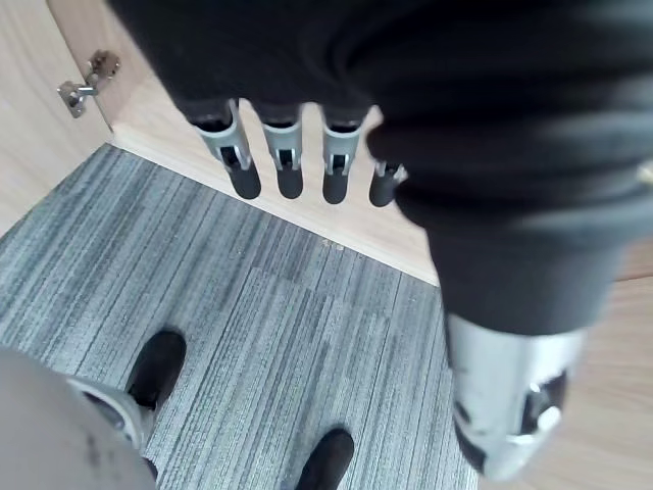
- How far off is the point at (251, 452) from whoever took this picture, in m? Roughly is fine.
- Approximately 0.52 metres
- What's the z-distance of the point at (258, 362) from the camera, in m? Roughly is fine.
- Approximately 0.55 metres
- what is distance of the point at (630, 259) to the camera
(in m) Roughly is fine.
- Approximately 0.46 metres
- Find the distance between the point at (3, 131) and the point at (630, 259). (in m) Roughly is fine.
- Approximately 0.82 metres
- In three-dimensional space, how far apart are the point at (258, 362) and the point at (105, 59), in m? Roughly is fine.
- Approximately 0.50 metres
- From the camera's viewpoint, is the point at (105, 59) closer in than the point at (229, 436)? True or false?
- True
